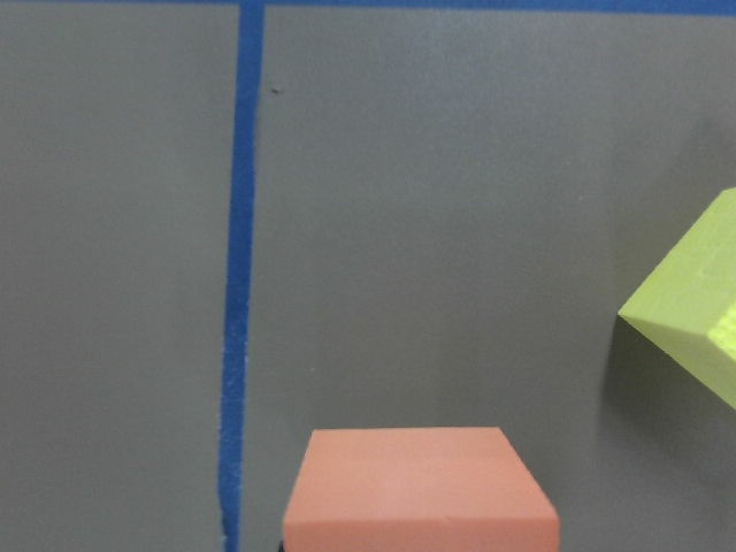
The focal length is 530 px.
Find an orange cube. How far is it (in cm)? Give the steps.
Position in the image: (420, 489)
Edges: (293, 489), (541, 489)
Size in the image = 541 - 293 = 248 px
Physical size ≈ 5.5 cm
Depth = focal length * physical size / size in the image = 530 * 5.5 / 248 = 11.8 cm
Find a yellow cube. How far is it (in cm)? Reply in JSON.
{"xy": [689, 317], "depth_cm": 15.2}
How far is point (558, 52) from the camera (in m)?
0.201
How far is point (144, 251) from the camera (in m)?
0.216
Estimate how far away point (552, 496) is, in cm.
20.7
